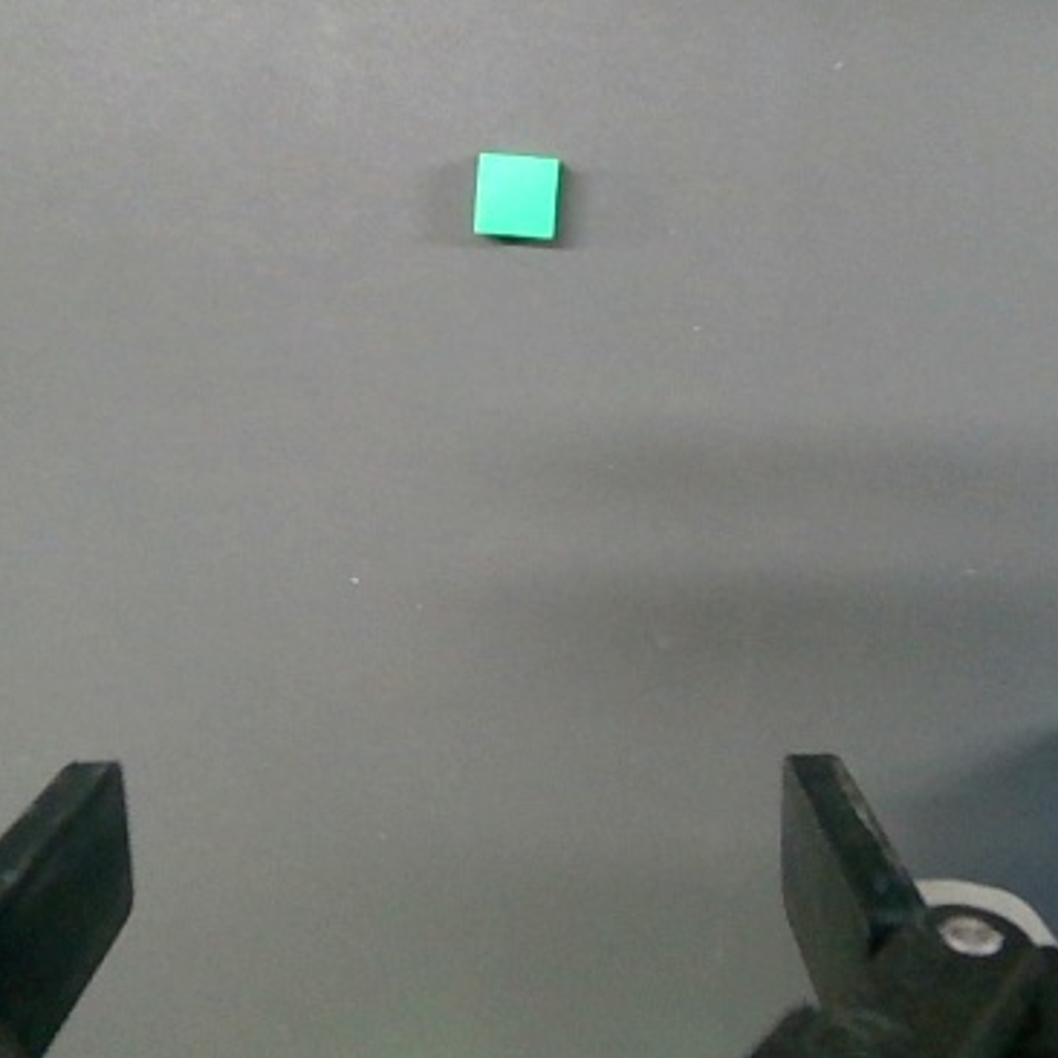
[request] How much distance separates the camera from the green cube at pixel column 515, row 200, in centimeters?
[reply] 49.8 centimeters.
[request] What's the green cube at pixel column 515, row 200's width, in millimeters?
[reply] 38 millimeters.
